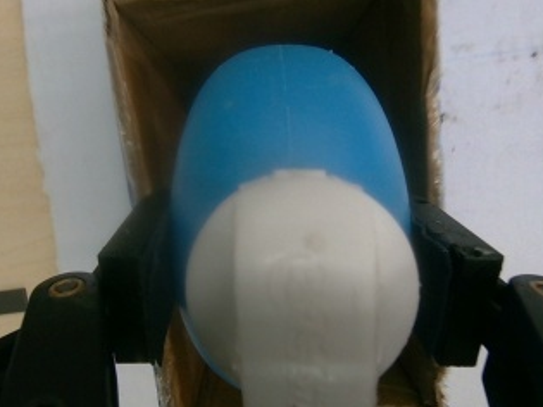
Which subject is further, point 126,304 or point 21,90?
point 21,90

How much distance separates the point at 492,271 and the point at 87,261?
0.279m

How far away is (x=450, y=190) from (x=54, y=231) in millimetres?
306

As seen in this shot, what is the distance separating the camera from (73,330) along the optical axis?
59 mm

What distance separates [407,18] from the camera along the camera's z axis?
0.401 feet

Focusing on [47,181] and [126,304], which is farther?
[47,181]

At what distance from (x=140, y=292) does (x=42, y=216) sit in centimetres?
26.6

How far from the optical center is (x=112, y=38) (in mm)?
111

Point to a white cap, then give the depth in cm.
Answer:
(302, 281), 5.7 cm

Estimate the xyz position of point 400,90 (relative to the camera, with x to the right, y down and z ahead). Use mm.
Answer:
(44, -39, 132)

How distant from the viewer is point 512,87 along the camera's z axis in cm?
27.8

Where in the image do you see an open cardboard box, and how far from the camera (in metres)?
(140, 109), 0.119 metres

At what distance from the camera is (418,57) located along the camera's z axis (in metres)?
0.119

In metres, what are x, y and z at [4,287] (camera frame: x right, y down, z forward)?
(-0.222, 0.070, 0.293)

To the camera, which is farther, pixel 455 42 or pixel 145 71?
pixel 455 42

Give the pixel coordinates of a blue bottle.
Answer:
(288,142)

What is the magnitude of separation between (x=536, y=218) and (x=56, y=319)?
324mm

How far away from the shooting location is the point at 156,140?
12.7 centimetres

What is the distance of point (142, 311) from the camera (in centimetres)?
7.2

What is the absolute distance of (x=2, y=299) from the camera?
292 millimetres
